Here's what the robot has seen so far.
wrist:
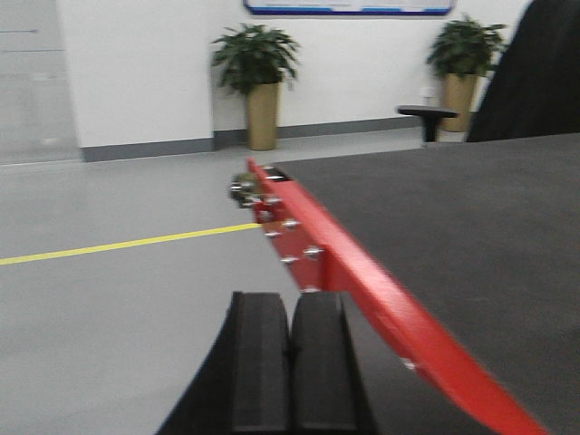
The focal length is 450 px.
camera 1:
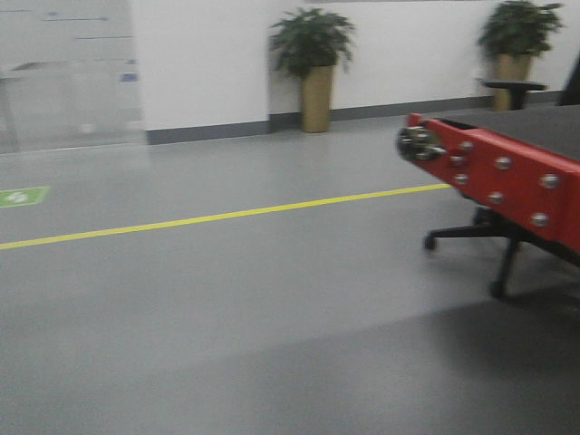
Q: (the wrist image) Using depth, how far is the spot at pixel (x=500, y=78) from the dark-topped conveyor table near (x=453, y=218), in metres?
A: 1.295 m
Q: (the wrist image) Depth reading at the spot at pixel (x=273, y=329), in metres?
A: 0.100 m
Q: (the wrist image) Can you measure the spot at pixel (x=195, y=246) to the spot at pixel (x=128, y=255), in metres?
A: 0.294 m
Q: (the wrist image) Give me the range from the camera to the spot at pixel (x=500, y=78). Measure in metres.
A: 1.682 m
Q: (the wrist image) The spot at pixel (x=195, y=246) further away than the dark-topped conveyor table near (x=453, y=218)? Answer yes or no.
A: yes
